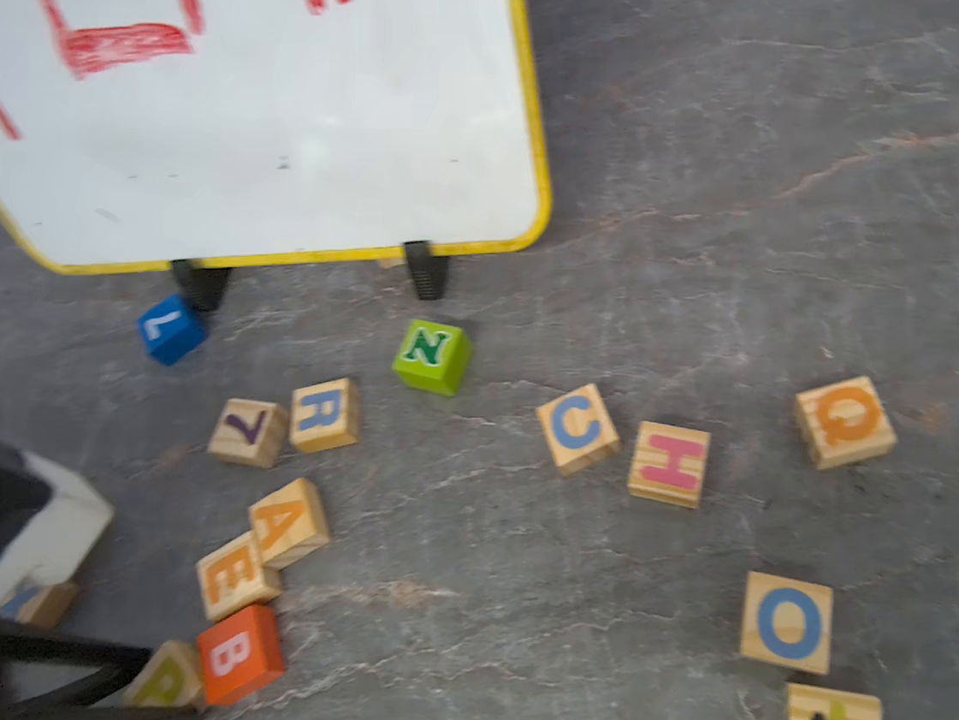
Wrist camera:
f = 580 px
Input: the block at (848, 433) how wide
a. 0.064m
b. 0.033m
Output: b. 0.033m
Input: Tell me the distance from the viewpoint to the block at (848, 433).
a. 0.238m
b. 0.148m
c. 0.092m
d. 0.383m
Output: a. 0.238m
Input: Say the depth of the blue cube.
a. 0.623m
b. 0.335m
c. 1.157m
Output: b. 0.335m
